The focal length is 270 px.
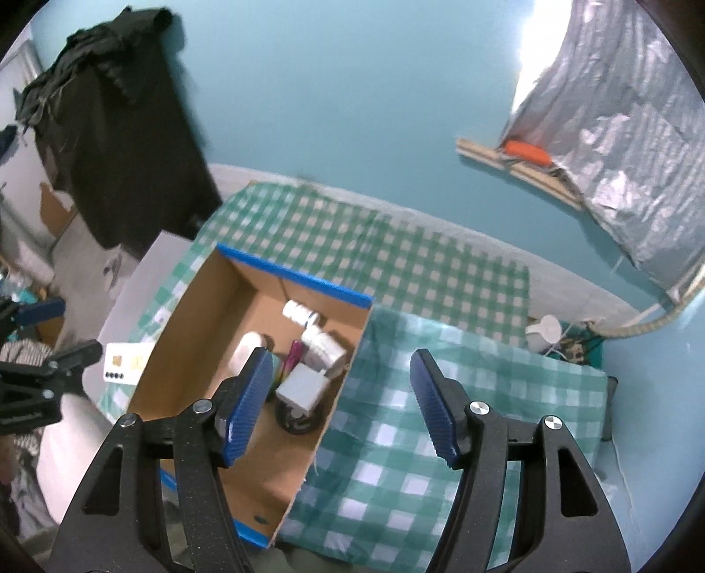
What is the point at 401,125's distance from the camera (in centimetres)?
63.4

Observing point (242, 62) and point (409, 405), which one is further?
point (242, 62)

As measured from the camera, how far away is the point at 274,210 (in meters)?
0.98

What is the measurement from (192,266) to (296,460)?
38.1 cm

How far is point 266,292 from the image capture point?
41.6 centimetres

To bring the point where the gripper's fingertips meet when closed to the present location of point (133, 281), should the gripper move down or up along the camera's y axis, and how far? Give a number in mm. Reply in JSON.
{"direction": "up", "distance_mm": 44}

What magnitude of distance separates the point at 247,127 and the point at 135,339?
0.80 m

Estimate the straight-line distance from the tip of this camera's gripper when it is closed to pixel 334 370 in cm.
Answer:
22.4

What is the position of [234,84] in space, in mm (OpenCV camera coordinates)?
(-352, -657, 663)

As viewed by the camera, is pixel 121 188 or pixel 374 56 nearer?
pixel 374 56

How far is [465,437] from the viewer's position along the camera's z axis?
0.07 m

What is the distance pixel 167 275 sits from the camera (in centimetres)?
45.2

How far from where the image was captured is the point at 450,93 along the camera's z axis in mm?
494

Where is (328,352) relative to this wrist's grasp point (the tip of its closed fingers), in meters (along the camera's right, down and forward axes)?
(-0.018, 0.047, 0.202)

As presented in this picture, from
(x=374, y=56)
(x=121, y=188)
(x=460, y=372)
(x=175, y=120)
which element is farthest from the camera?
(x=175, y=120)

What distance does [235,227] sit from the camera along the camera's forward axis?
951 millimetres

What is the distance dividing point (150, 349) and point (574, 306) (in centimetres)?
142.3

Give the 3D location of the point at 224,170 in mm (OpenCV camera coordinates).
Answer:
(-535, -521, 1079)

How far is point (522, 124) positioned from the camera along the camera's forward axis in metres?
0.50

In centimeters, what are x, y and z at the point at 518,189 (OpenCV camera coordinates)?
(50.7, -27.2, 62.5)

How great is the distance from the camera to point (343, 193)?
0.95m

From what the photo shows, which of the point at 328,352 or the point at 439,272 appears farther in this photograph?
the point at 439,272

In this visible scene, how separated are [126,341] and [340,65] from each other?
79.2 cm

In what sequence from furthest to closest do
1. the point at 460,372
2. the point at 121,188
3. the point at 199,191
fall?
1. the point at 199,191
2. the point at 121,188
3. the point at 460,372

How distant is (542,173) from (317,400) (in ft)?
2.49

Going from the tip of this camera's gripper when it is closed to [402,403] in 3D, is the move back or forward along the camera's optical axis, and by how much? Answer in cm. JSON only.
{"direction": "forward", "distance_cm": 21.8}

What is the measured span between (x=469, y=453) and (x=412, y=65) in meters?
0.71
